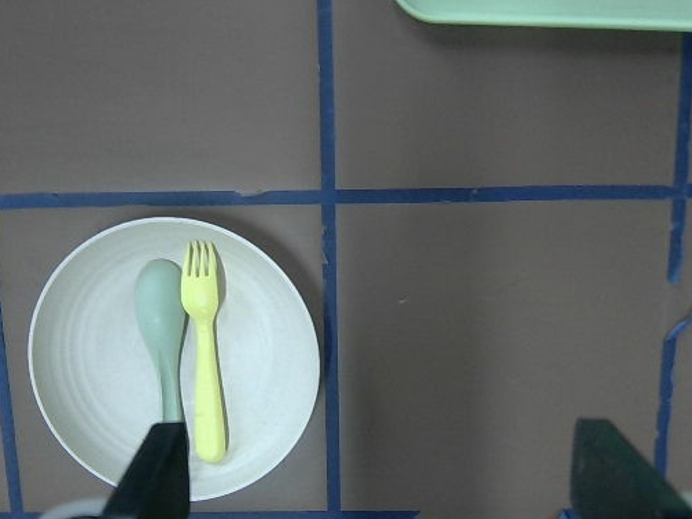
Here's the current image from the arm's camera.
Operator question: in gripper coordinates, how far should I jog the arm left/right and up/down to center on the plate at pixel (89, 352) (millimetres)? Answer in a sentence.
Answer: Aligning the claw with the plate at pixel (89, 352) in gripper coordinates takes 189 millimetres left and 72 millimetres down.
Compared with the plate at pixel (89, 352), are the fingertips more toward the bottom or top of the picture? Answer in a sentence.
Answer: The fingertips are closer to the bottom edge than the plate at pixel (89, 352).
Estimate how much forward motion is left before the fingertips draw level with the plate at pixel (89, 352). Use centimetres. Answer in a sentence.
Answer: The along-axis distance from the fingertips to the plate at pixel (89, 352) works out to 28.3 centimetres.
